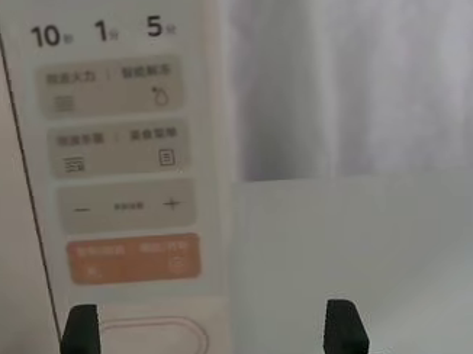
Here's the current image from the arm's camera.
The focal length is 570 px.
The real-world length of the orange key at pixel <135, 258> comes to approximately 5.8 cm.
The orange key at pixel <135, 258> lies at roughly 25.2 cm from the camera.
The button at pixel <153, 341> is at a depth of 26.8 cm.
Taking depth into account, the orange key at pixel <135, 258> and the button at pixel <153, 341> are 4.6 cm apart.
